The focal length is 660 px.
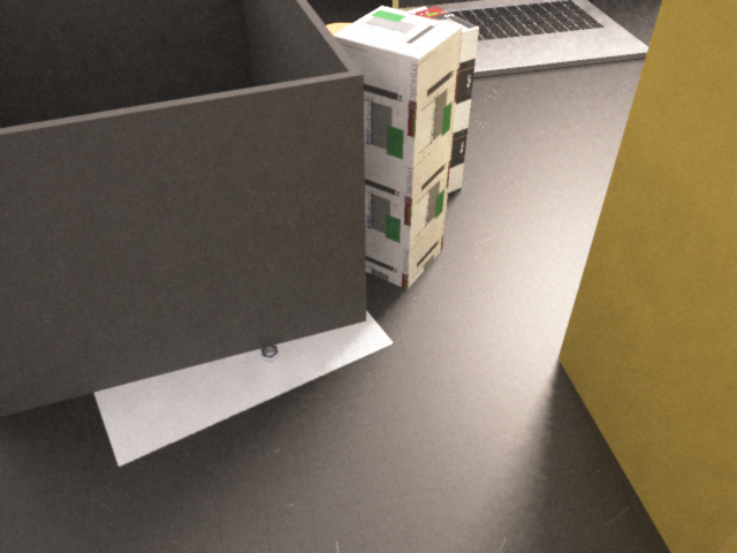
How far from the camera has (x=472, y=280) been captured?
0.590 m

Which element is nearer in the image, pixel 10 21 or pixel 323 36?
pixel 323 36

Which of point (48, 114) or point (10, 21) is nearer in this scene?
point (10, 21)

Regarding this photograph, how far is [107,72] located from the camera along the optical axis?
734 mm

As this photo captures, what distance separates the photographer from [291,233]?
18.29 inches

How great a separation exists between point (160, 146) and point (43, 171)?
0.066 m

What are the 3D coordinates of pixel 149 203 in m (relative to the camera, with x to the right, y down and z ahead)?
(-0.137, -0.046, 0.411)

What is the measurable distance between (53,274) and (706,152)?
1.263 feet

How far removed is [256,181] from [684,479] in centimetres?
31.7

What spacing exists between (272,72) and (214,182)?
0.288 m

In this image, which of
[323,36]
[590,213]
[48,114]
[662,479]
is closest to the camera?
[662,479]

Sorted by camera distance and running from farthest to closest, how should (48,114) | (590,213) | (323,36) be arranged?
1. (48,114)
2. (590,213)
3. (323,36)

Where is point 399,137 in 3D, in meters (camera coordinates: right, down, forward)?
(0.023, -0.103, 0.485)

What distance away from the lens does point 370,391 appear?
0.500 metres

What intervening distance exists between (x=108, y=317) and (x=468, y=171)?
41.6 centimetres

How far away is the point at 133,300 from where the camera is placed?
1.494 ft

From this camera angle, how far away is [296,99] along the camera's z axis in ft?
1.308

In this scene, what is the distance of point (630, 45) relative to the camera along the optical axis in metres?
0.927

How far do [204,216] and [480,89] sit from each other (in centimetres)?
53.9

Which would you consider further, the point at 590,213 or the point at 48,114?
the point at 48,114

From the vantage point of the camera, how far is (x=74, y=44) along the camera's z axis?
27.73 inches

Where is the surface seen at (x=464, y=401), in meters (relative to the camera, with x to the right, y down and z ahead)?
(0.072, 0.094, 0.492)

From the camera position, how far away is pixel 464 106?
62.0 cm
